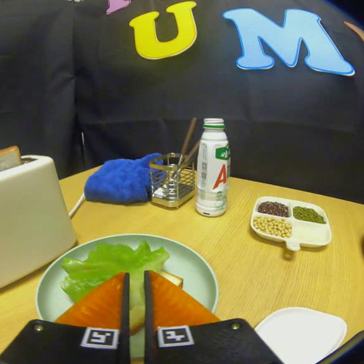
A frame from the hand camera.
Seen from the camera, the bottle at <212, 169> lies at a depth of 36.4 centimeters.
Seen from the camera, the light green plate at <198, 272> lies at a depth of 22.1 centimeters.
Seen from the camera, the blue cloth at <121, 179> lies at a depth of 46.0 centimeters.
